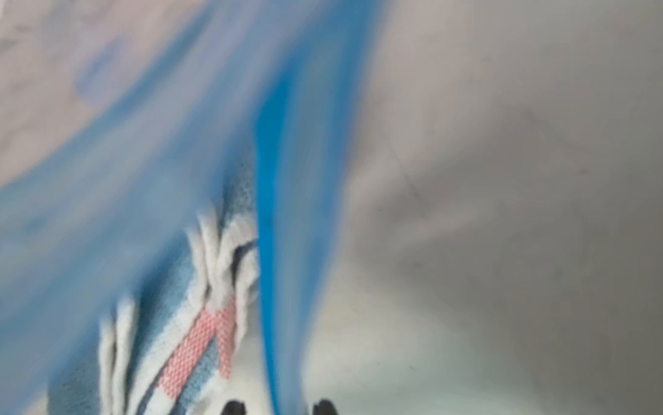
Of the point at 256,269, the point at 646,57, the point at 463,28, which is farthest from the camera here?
the point at 256,269

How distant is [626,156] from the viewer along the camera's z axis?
97mm

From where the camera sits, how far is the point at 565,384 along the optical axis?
0.350 ft

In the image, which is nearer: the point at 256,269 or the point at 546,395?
the point at 546,395

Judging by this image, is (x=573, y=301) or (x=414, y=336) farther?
(x=414, y=336)

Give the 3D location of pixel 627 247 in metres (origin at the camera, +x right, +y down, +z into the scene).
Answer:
(0.062, 0.008, 0.098)

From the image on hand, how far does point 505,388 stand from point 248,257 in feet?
0.279

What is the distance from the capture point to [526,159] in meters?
0.108

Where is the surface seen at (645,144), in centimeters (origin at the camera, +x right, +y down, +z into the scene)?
(6.5, -1.3, 9.5)

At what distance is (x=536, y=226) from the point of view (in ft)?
0.354

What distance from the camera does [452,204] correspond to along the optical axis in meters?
0.120

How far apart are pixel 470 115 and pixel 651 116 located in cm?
3.6

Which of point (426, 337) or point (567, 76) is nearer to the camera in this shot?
point (567, 76)

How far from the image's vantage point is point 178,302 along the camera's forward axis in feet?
0.468

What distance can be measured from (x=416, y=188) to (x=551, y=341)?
0.157ft

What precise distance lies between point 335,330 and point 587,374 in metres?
0.071

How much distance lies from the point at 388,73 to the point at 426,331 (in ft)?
0.240

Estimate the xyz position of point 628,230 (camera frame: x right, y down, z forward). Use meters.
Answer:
(0.063, 0.004, 0.098)

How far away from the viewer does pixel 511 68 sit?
10.8 centimetres

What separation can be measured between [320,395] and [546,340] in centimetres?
7.8

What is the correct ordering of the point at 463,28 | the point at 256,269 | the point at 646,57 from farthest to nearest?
the point at 256,269, the point at 463,28, the point at 646,57

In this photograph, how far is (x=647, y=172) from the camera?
95mm

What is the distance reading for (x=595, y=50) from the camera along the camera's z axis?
9.8cm
